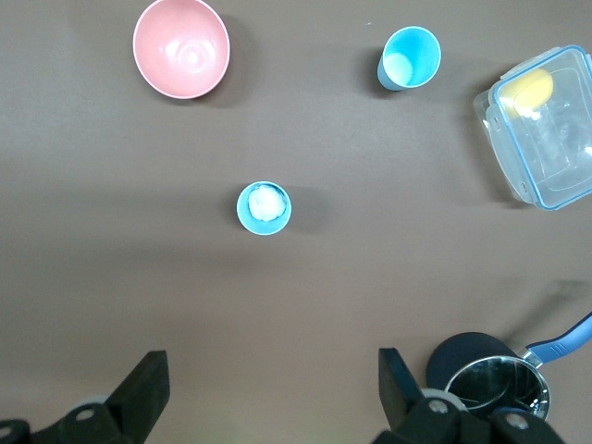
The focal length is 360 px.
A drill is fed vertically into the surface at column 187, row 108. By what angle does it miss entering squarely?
approx. 0 deg
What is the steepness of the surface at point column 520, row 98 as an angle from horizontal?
approx. 10 deg
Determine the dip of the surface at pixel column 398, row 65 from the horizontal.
approx. 4 deg
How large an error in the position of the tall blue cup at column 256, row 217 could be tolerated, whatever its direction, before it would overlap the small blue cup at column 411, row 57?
approx. 21.1cm
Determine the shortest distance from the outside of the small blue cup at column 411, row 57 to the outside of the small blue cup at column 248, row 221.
approx. 21.1cm
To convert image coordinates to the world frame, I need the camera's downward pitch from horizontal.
approx. 80 deg
